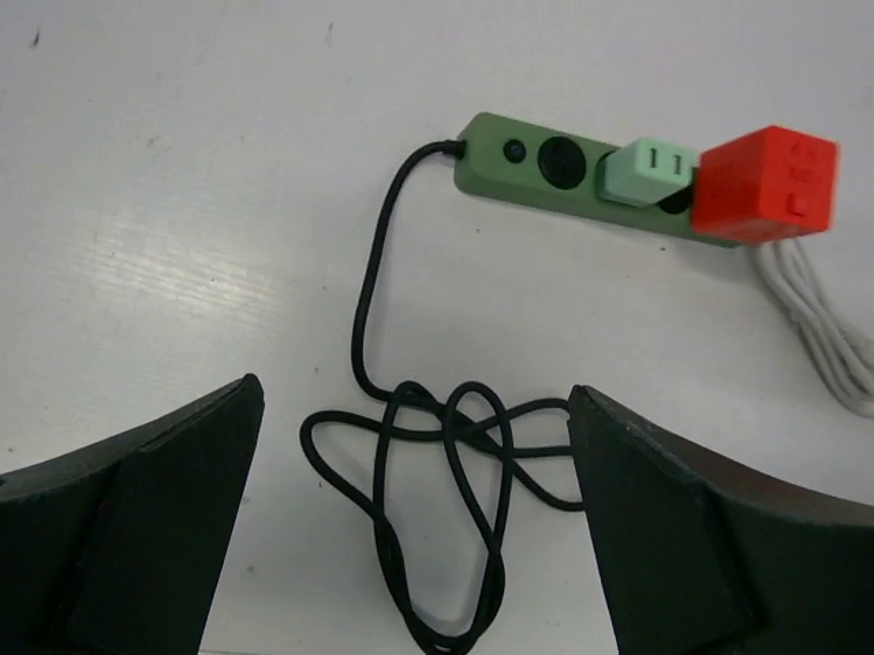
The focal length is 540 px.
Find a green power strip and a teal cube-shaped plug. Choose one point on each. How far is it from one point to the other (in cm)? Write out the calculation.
Green power strip: at (516, 163), depth ~ 34.7 cm
Teal cube-shaped plug: at (647, 171), depth ~ 32.2 cm
Gap in the image plane ~ 7.7 cm
Depth gap = 34.7 - 32.2 = 2.5 cm
Straight-line distance = sqrt(gap in the image plane**2 + depth gap**2) = sqrt(7.7**2 + 2.5**2) = 8.1 cm
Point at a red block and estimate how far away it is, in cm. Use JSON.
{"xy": [762, 184], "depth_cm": 32.9}
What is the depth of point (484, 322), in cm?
36.1
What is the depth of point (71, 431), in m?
0.28
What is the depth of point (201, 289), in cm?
30.9
